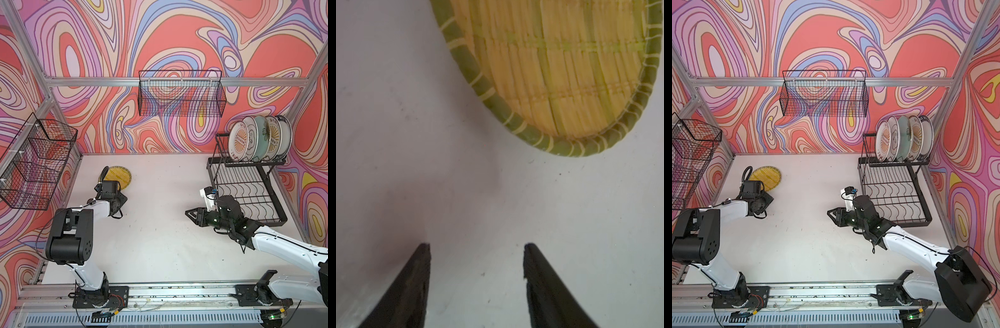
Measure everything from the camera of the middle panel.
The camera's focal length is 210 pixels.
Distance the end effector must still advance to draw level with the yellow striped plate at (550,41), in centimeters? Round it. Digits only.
7
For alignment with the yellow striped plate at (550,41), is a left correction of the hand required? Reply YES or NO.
NO
